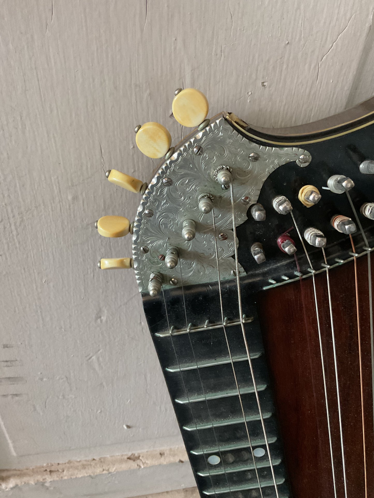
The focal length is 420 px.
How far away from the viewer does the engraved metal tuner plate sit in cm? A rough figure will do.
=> 26
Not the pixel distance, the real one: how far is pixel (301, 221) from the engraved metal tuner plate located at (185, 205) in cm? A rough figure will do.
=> 7
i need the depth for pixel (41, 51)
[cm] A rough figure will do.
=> 26
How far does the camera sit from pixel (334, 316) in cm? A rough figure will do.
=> 29
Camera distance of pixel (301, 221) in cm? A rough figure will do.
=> 27
